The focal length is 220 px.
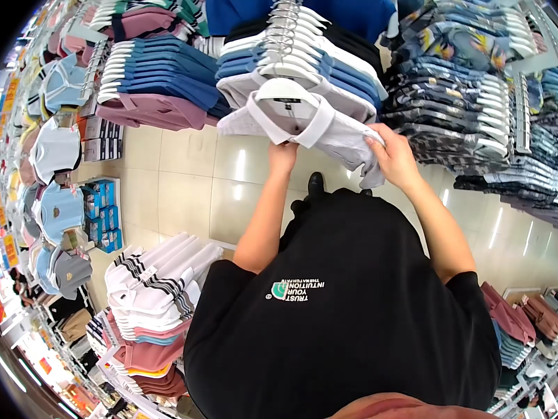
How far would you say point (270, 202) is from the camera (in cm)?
47.5

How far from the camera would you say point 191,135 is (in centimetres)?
162.0

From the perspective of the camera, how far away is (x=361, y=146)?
0.386 meters

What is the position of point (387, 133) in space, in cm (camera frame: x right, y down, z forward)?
(19.0, -13.8, 32.9)

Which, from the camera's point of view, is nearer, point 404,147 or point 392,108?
point 404,147

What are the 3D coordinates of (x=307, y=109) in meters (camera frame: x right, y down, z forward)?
(0.051, -0.191, 0.376)

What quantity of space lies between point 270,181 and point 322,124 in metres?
0.178

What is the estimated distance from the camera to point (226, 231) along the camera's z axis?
176.4cm

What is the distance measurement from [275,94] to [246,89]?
217 mm

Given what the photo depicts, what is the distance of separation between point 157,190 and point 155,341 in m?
1.456

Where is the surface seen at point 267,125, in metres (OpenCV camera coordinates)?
(-0.026, -0.173, 0.417)

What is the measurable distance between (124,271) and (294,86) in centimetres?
108.9

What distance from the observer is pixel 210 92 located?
27.39 inches

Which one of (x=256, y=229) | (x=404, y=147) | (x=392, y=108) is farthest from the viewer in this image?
(x=392, y=108)

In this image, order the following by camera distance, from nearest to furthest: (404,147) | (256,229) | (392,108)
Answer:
(404,147)
(256,229)
(392,108)

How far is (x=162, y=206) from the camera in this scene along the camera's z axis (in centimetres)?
183.0

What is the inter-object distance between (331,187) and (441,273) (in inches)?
51.25

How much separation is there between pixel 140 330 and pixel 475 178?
1776 millimetres

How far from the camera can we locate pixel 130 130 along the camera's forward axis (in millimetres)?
1759

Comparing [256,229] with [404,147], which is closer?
[404,147]

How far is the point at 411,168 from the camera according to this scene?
0.328m

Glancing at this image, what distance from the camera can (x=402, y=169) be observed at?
331mm

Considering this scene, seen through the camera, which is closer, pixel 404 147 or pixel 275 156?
pixel 404 147
